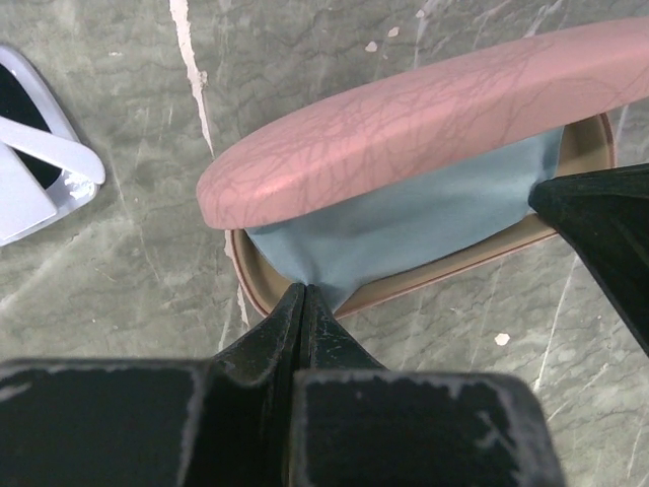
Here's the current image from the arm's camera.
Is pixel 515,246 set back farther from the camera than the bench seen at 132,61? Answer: yes
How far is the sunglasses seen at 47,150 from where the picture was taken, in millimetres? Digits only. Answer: 120
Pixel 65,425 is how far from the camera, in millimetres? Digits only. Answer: 31
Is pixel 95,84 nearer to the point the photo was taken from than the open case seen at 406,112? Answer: no
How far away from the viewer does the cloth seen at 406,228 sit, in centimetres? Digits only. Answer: 16
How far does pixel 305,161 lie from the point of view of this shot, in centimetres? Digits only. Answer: 10
